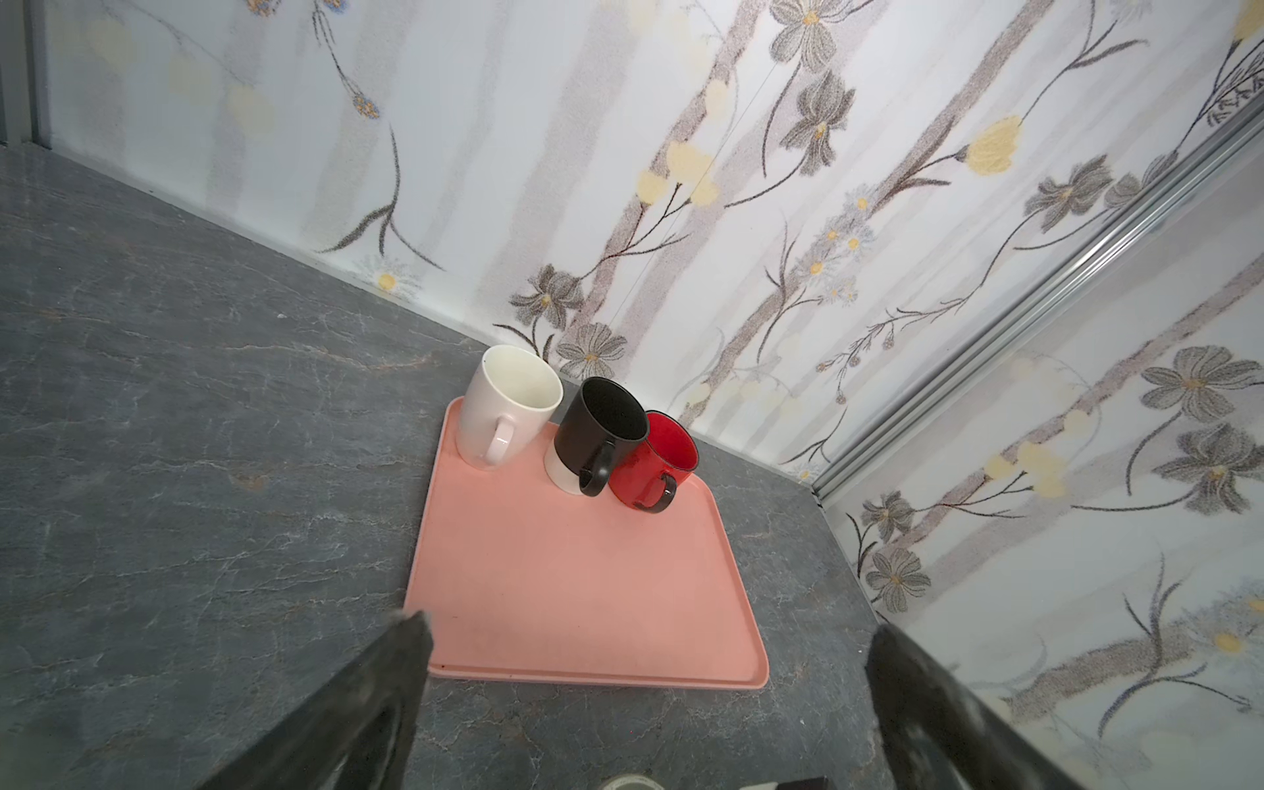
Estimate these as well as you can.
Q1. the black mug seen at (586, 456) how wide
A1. Around 7.5 cm across.

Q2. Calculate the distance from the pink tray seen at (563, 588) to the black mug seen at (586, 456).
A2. Looks like 11.8 cm.

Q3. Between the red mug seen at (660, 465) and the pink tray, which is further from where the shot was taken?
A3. The red mug is the farther one.

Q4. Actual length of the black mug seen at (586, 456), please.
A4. Probably 12.4 cm.

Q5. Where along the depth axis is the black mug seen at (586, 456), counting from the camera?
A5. About 45.4 cm from the camera.

